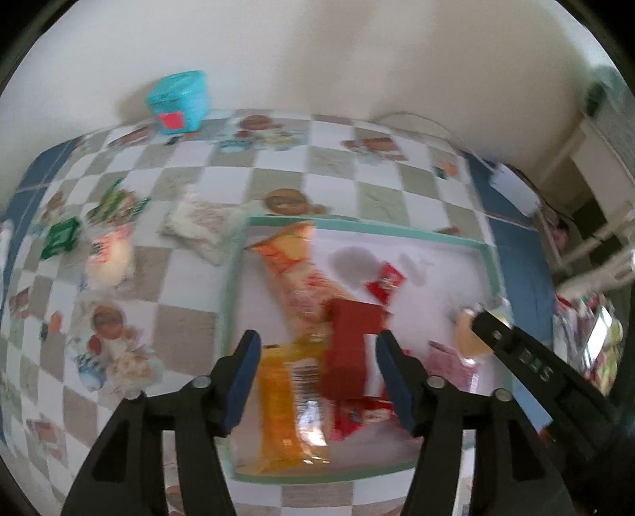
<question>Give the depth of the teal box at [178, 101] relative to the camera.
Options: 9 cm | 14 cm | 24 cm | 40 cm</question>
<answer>24 cm</answer>
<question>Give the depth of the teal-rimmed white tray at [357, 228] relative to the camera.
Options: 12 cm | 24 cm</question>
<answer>24 cm</answer>
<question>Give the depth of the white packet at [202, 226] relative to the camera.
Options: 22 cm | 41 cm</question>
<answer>22 cm</answer>
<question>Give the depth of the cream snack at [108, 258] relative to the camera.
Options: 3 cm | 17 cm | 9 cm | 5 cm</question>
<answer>17 cm</answer>
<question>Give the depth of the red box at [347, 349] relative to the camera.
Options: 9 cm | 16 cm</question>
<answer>16 cm</answer>
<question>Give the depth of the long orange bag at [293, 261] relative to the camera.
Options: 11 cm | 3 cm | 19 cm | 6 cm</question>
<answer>19 cm</answer>
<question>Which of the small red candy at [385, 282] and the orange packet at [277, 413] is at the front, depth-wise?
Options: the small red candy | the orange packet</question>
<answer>the orange packet</answer>
